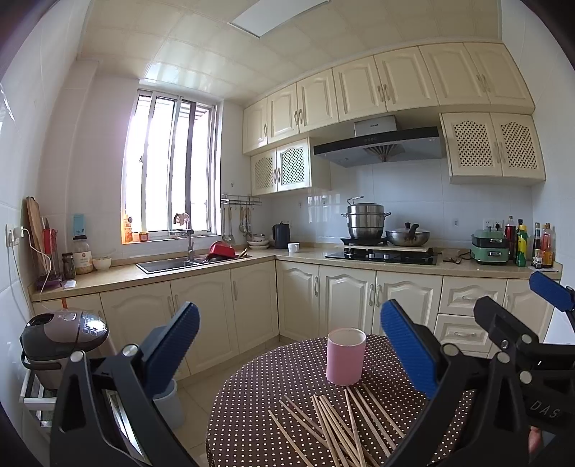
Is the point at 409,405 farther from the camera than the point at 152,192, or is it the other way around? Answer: The point at 152,192.
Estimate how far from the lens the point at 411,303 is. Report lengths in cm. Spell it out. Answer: One hundred centimetres.
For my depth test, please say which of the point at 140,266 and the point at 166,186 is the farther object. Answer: The point at 166,186.
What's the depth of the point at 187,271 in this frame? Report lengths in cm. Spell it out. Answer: One hundred eleven centimetres.
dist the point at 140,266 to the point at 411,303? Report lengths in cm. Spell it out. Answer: One hundred sixty-one centimetres.
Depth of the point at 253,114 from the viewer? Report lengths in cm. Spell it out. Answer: One hundred eighty-five centimetres.
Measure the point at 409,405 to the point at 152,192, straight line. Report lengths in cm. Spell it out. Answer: One hundred eighty-seven centimetres.
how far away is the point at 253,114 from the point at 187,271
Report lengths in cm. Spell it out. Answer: One hundred fifty-eight centimetres.
